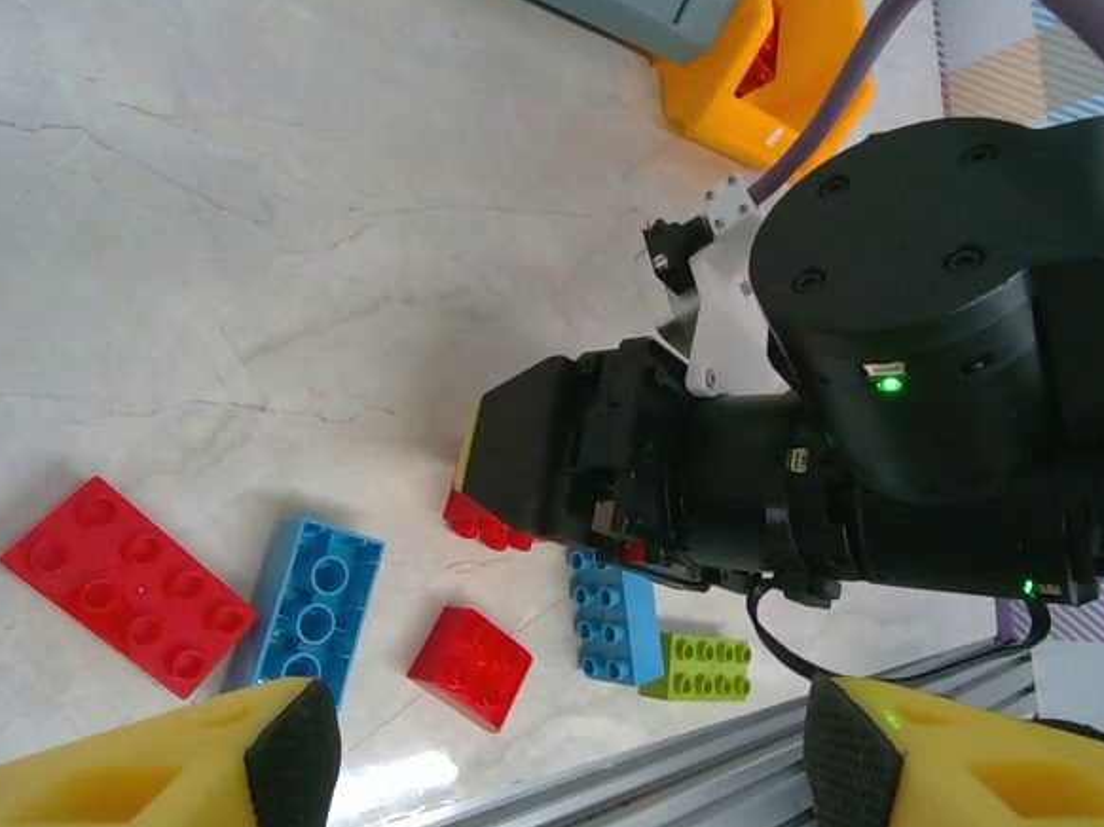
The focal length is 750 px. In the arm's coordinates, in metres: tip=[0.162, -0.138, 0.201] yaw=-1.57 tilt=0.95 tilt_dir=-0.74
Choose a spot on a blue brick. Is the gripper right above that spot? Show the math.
Blue brick: at (321, 566)
Where the gripper would land: (170, 639)
Offset right in the image ≈ 0.044 m
Offset up in the image ≈ 0.022 m
Image right, in the arm's axes = (cos(yaw), sin(yaw)) = (cos(-1.57), sin(-1.57)) = (0.001, -1.000)
Image up, in the arm's axes = (-sin(yaw), cos(yaw)) = (1.000, 0.001)
Move = offset right * image right + offset up * image up = 0.044 * (0.001, -1.000) + 0.022 * (1.000, 0.001) = (0.022, -0.044) m
Target = tip + move = (0.162, -0.138) + (0.022, -0.044) = (0.184, -0.182) m
Length of the move = sqrt(0.022^2 + (-0.044)^2) = 0.049 m
Lined up (within 0.02 m)? 0.049 >= 0.02, so no
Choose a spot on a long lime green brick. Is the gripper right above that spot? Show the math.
Long lime green brick: at (704, 668)
Where the gripper would land: (170, 639)
Offset right in the image ≈ 0.247 m
Offset up in the image ≈ -0.028 m
Image right, in the arm's axes = (cos(yaw), sin(yaw)) = (cos(-1.57), sin(-1.57)) = (0.001, -1.000)
Image up, in the arm's axes = (-sin(yaw), cos(yaw)) = (1.000, 0.001)
Move = offset right * image right + offset up * image up = 0.247 * (0.001, -1.000) + (-0.028) * (1.000, 0.001) = (-0.028, -0.247) m
Target = tip + move = (0.162, -0.138) + (-0.028, -0.247) = (0.134, -0.385) m
Length of the move = sqrt((-0.028)^2 + (-0.247)^2) = 0.249 m
Lined up (within 0.02 m)? 0.249 >= 0.02, so no
